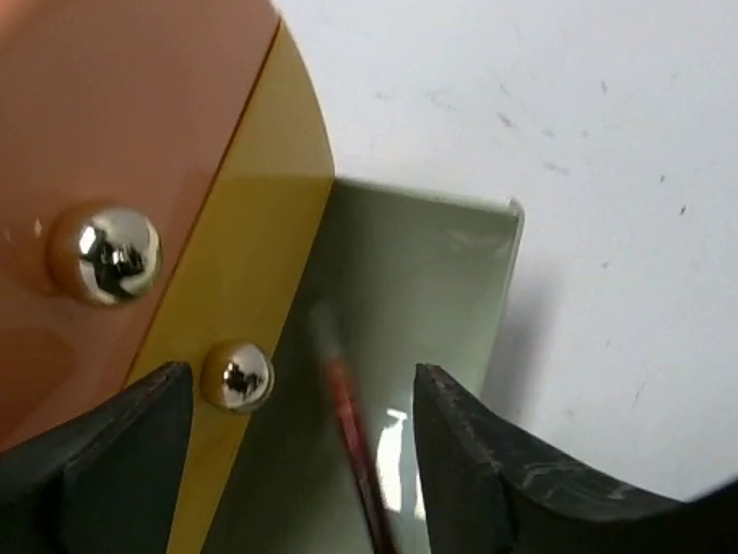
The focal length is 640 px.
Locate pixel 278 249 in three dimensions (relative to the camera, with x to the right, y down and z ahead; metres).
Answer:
(-0.032, -0.010, 0.223)

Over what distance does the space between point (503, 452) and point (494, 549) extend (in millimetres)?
17

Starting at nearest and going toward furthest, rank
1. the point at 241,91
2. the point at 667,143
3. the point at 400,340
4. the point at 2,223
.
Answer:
1. the point at 2,223
2. the point at 241,91
3. the point at 400,340
4. the point at 667,143

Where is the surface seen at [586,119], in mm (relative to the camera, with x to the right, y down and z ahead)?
(125, -91, 382)

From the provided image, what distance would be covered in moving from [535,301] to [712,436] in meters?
0.10

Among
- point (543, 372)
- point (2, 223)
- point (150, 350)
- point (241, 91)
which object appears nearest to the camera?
point (2, 223)

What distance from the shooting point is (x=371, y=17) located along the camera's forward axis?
0.45m

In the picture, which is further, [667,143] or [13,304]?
[667,143]

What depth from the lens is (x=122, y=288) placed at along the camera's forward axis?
12.7 cm

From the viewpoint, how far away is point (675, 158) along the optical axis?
0.36 metres

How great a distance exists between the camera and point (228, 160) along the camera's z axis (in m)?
0.18

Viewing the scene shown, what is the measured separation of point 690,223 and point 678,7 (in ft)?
0.51

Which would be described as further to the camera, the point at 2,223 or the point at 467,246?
the point at 467,246

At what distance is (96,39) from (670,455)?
283mm

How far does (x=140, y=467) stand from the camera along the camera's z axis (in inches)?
4.18

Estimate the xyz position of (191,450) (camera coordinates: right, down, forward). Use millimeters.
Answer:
(-53, 52, 185)

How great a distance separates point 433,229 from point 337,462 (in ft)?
0.38

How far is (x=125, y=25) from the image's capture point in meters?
0.14

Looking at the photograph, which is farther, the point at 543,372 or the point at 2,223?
the point at 543,372

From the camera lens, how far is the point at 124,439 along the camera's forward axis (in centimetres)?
9.7

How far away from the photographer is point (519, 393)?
314mm

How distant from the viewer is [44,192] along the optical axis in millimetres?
120

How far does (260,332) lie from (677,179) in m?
0.25
